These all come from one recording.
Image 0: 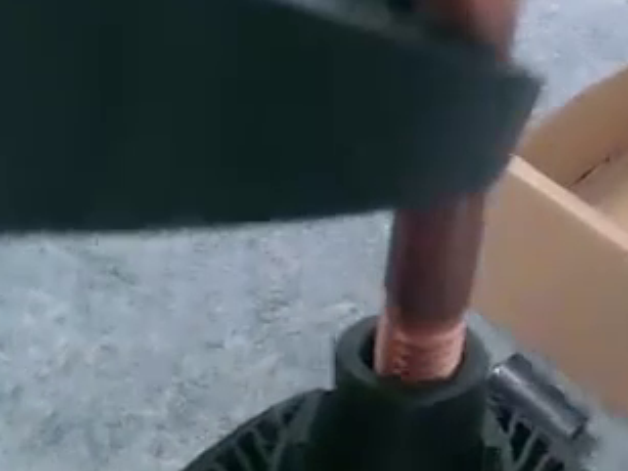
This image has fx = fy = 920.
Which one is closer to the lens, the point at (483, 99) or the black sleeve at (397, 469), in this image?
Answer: Closer: the point at (483, 99)
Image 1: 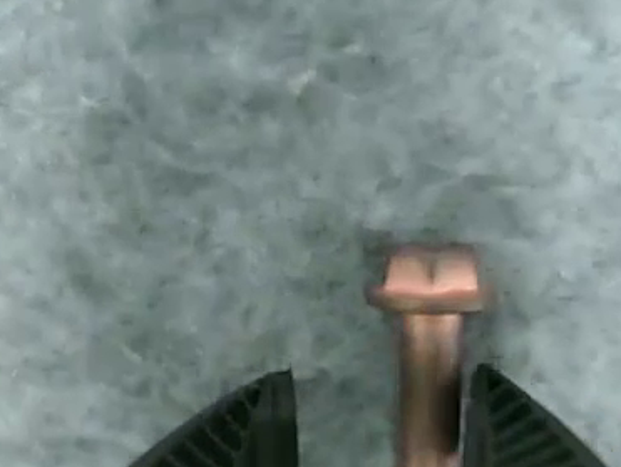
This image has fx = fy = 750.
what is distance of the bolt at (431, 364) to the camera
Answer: That's 11.6 centimetres.
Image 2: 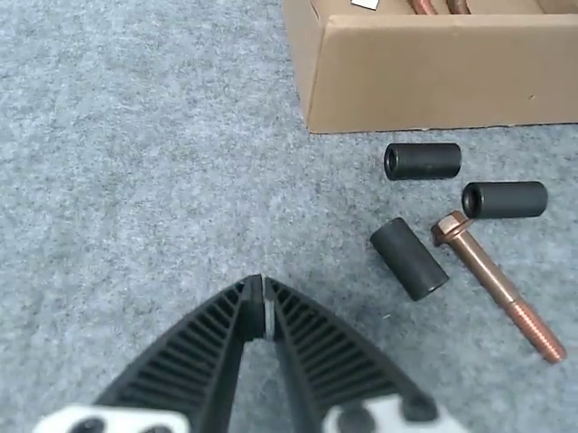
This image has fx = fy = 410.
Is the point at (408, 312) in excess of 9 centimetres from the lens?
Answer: Yes
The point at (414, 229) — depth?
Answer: The camera is 19.8 centimetres from the point at (414, 229).
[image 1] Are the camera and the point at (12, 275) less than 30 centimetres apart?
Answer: Yes
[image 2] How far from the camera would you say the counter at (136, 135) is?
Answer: The camera is 21.0 centimetres from the counter at (136, 135).
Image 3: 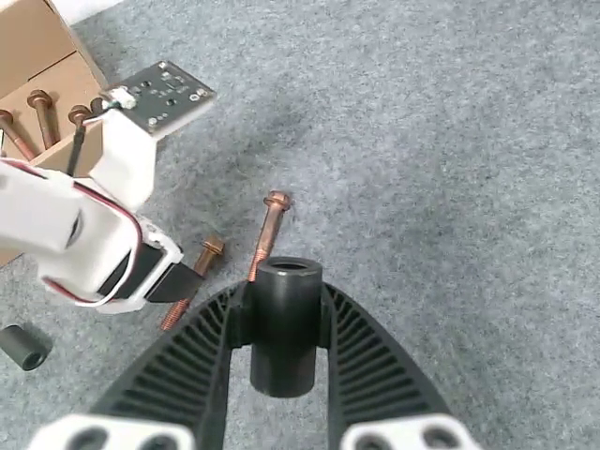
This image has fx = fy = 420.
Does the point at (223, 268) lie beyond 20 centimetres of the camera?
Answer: Yes
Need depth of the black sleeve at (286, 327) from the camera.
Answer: It's roughly 11.7 centimetres from the lens.
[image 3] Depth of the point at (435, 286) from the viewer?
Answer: Somewhere near 28.5 centimetres.
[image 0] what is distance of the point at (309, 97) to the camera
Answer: Around 6.6 centimetres.
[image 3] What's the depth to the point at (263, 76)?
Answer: The camera is 38.0 centimetres from the point at (263, 76).
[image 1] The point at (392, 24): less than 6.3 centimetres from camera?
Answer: No
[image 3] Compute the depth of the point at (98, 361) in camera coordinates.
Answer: About 30.6 centimetres.
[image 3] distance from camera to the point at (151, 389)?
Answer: I'd estimate 8.4 centimetres.
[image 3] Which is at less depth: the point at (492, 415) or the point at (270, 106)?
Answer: The nearer one is the point at (492, 415).
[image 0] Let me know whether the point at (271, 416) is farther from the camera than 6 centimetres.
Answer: Yes
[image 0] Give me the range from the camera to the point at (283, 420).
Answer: Looks like 12.1 centimetres.
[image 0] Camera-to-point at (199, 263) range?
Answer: Roughly 34.3 centimetres.
